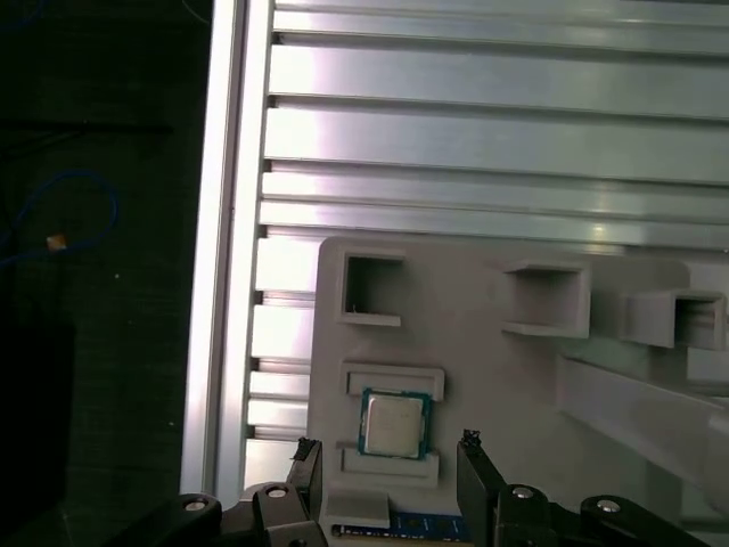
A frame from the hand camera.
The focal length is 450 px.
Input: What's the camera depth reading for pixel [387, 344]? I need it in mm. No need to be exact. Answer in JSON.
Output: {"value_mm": 261}
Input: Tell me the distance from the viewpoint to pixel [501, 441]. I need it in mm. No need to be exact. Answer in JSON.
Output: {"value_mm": 259}
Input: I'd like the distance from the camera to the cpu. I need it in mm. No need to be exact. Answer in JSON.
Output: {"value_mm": 245}
